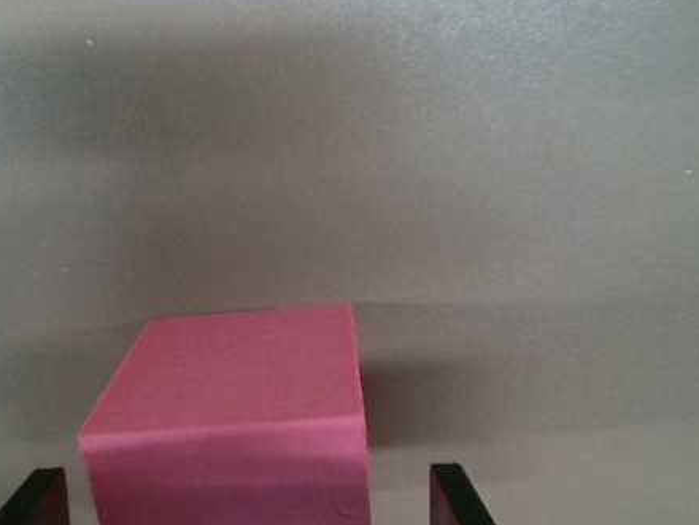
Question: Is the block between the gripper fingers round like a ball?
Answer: No, it is box-shaped with flat faces and straight edges.

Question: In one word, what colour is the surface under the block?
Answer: Grey

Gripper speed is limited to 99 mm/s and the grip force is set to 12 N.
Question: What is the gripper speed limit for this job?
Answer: The gripper speed limit is 99 mm/s.

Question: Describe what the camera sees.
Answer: A plain pink block sits on a smooth greyish surface, near the bottom of the view. Dark gripper fingertips show on either side of it. Soft shadows fall across the surface.

Question: Report the depth value at point (111, 361). Use mm.
Answer: 179 millimeters

Question: How far from the camera would you say point (629, 250) is? Use mm.
Answer: 173 millimeters

Question: In terms of distance to the camera, which is greater: the red block at (232, 476) or point (650, 266)?
Answer: point (650, 266)

